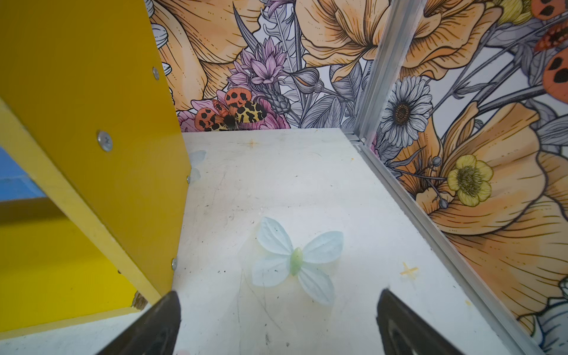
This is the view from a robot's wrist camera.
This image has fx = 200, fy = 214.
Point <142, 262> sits 14.3cm from the camera.
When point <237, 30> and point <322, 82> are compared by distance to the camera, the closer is point <237, 30>.
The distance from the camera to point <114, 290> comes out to 17.8cm.
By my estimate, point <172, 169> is 22.5cm from the camera.
